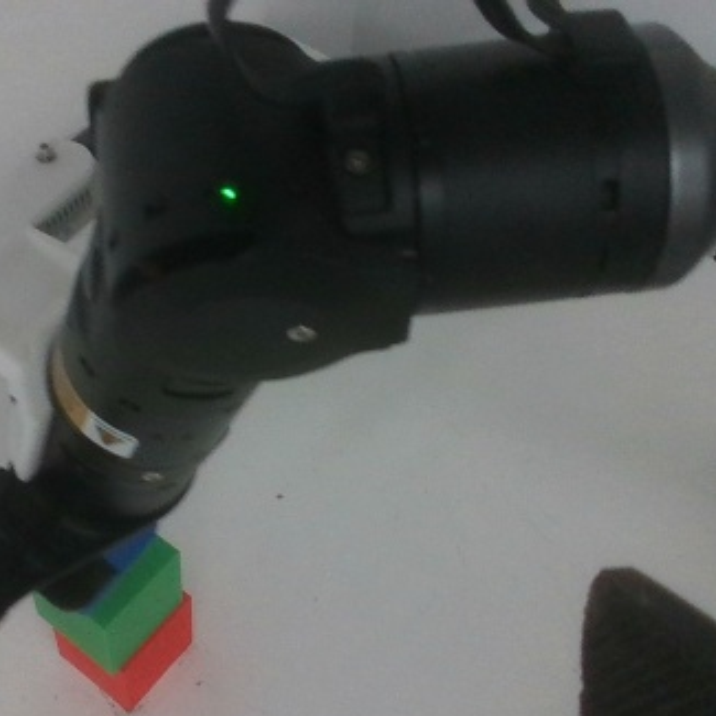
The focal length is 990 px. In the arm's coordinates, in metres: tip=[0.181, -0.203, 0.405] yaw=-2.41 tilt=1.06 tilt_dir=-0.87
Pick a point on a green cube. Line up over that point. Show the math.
Green cube: pixel (109, 628)
Going straight down, the gripper lands: below the picture
Error right in the picture ≈ -0.056 m
Error up in the picture ≈ 0.146 m
Picture right, in the arm's axes = (cos(yaw), sin(yaw)) = (cos(-2.41), sin(-2.41)) = (-0.744, -0.668)
Picture up, in the arm's axes = (-sin(yaw), cos(yaw)) = (0.668, -0.744)
Move = error right · picture right + error up · picture up = -0.056 · (-0.744, -0.668) + 0.146 · (0.668, -0.744) = (0.139, -0.071) m
Target = tip + move = (0.181, -0.203) + (0.139, -0.071) = (0.320, -0.274) m
Length of the move = √(0.139² + (-0.071)²) = 0.156 m
Already lined up (within 0.02 m)? 0.156 ≥ 0.02, so no
